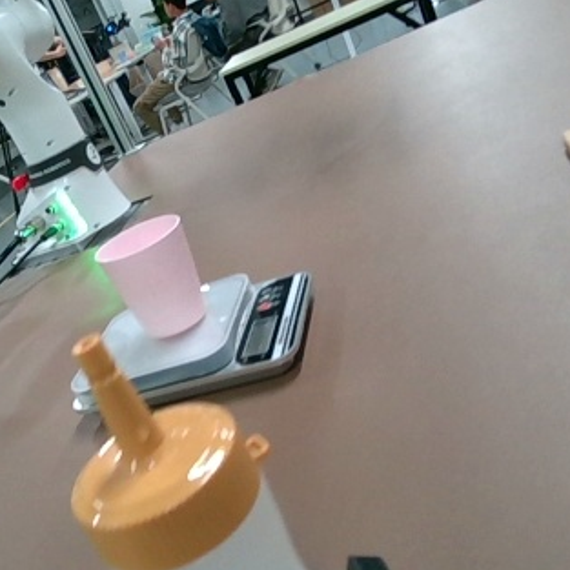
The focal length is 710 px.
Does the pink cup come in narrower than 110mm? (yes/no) yes
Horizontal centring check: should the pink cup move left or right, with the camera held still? right
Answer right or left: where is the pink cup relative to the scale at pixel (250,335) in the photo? left
